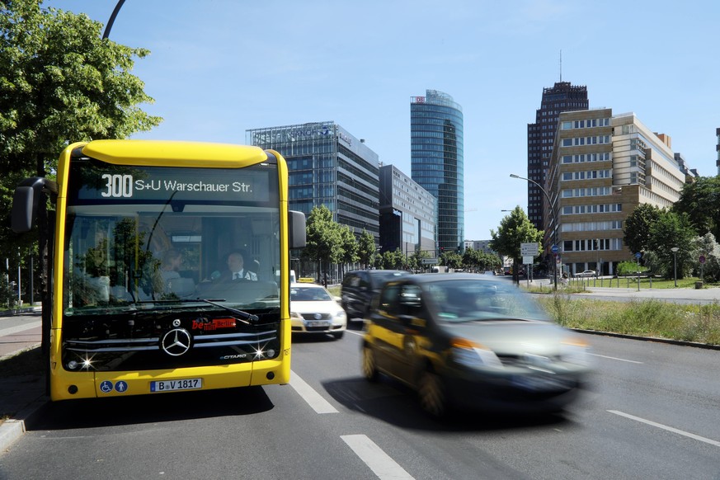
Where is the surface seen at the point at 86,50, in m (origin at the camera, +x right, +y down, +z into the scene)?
(-5.14, -3.55, 10.82)

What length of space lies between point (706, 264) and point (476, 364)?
185 feet

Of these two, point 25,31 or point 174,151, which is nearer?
point 174,151

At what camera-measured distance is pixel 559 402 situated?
230 inches

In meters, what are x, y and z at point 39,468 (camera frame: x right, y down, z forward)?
(-2.74, 1.95, 4.93)

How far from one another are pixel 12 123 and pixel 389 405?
7.94 m

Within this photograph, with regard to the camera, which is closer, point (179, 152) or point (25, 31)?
point (179, 152)

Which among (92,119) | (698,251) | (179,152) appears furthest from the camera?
(698,251)

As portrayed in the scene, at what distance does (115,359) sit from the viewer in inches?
238

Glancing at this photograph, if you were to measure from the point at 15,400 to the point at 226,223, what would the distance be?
3450 mm

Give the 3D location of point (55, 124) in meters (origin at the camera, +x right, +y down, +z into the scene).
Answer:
(-5.26, -2.00, 9.96)

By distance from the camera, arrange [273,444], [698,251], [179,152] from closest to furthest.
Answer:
[273,444], [179,152], [698,251]

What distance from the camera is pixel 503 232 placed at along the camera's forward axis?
6762 cm

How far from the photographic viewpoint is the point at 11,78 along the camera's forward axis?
403 inches

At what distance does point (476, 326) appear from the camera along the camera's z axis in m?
6.32

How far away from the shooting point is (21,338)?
1547cm

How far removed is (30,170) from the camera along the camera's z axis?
11.5 m

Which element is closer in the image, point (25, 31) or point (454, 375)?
point (454, 375)

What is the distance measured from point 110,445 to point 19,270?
137 feet

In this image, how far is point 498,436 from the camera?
565 centimetres

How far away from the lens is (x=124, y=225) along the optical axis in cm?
634

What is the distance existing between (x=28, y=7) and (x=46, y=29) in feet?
1.73

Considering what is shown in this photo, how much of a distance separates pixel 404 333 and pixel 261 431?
2135mm
